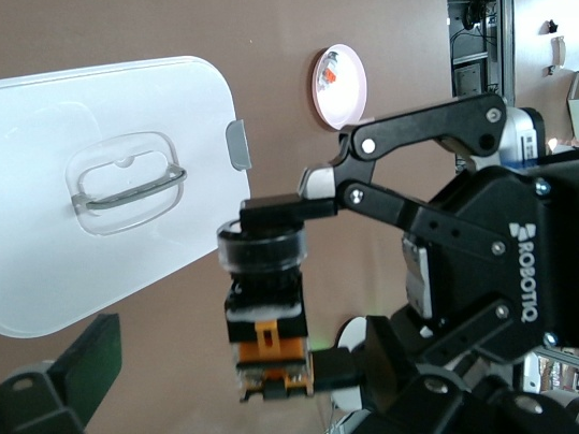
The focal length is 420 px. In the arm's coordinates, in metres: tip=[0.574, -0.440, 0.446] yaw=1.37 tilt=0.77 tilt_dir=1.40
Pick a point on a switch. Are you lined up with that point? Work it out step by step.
Switch: at (265, 322)
Going straight down, the gripper lands at: (242, 338)
Error right in the image: about -0.006 m (measured in the arm's xy plane; from this camera angle, the point appears right of the landing spot)
Error up in the image: about 0.013 m
Image right, in the arm's axes = (cos(yaw), sin(yaw)) = (cos(1.37), sin(1.37)) = (0.199, 0.980)
Image up, in the arm's axes = (-sin(yaw), cos(yaw)) = (-0.980, 0.199)
Move = error right * image right + error up * image up = -0.006 * (0.199, 0.980) + 0.013 * (-0.980, 0.199) = (-0.014, -0.003) m
New position = tip + move = (0.574, -0.440) + (-0.014, -0.003) = (0.560, -0.443) m
Length of the move = sqrt((-0.014)^2 + (-0.003)^2) = 0.014 m
Lined up (within 0.02 m)? 0.014 < 0.02, so yes
